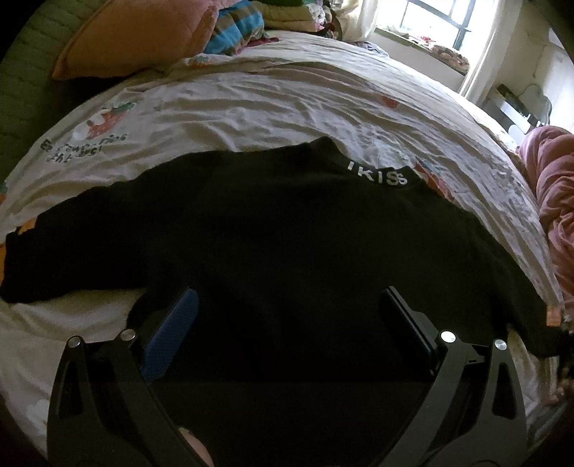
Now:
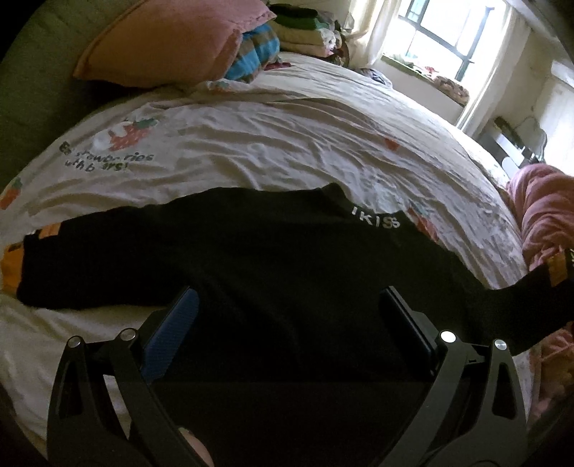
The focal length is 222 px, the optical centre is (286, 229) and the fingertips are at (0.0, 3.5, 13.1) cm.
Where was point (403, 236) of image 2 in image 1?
[412, 195]
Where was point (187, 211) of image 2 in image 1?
[158, 184]
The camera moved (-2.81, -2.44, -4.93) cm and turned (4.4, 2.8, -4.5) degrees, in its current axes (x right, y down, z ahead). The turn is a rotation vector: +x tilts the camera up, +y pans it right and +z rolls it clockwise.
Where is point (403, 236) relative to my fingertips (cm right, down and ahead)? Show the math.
In image 1: (412, 195)
Lens distortion: too large to triangulate
Depth by eye ~ 31.3 cm
Right of the camera ~ 18.3 cm
Down from the camera ~ 1.1 cm
Offset = (right, down, depth) - fingertips = (18.3, 1.1, 31.3) - (0.0, 3.5, 13.1) = (18.3, -2.4, 18.2) cm
Between the fingers? no
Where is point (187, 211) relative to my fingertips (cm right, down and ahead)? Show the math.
In image 1: (158, 184)
Lens distortion: too large to triangulate
Depth by eye ~ 25.0 cm
Right of the camera ~ -12.0 cm
Down from the camera ~ -2.2 cm
Offset = (right, down, depth) - fingertips = (-12.0, -2.2, 25.0) - (0.0, 3.5, 13.1) = (-12.0, -5.7, 11.9) cm
Between the fingers? no
